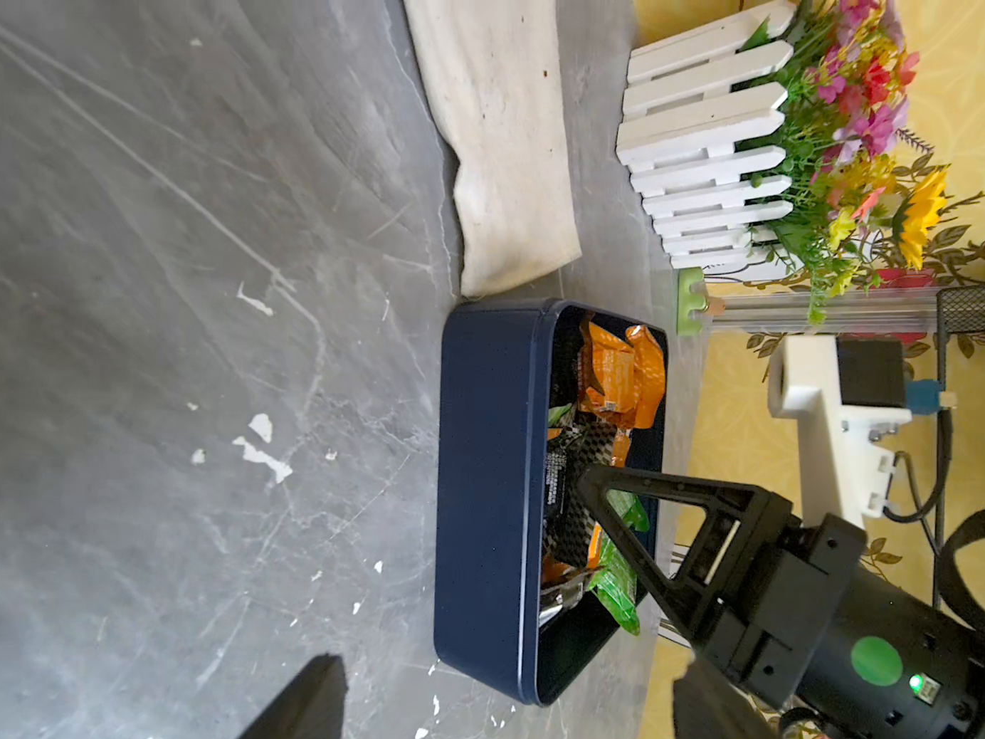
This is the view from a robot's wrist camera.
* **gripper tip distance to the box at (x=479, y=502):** 13.2 cm.
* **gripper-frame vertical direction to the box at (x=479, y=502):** Down.
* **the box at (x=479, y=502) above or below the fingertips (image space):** Above.
